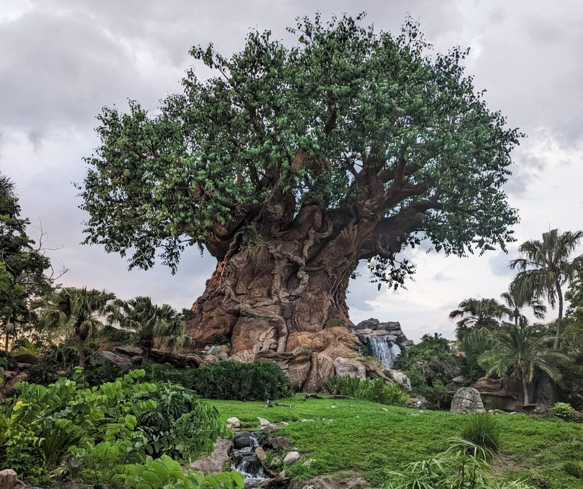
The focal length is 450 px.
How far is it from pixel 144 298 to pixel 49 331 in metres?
3.22

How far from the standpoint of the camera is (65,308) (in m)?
14.9

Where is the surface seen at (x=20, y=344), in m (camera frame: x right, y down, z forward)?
(-12.41, 4.58, 20.55)

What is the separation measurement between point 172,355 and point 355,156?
49.2ft

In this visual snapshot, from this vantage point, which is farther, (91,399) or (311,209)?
(311,209)

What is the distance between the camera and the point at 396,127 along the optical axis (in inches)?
837

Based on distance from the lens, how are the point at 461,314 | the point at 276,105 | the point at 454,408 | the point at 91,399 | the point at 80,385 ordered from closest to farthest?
the point at 91,399
the point at 80,385
the point at 454,408
the point at 276,105
the point at 461,314

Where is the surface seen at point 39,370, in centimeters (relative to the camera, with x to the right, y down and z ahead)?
(-794, 396, 1415)

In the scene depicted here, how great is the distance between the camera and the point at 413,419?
995 cm

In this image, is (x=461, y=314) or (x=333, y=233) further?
(x=461, y=314)

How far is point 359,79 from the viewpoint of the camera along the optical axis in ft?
66.9

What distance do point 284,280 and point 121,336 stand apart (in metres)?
10.3

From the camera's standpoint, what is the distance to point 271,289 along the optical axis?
959 inches

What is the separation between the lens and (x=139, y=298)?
16562 millimetres

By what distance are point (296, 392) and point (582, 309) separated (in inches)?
488

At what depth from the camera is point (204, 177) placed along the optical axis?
19156 millimetres

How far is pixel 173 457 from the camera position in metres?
6.28

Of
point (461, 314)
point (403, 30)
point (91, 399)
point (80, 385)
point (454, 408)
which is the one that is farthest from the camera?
point (461, 314)

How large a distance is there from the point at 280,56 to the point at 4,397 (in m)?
17.8

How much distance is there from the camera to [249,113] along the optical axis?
898 inches

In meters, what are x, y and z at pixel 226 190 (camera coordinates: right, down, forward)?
(-2.88, -2.41, 19.97)

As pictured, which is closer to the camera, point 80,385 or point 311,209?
point 80,385

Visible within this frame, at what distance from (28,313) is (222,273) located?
9.82m
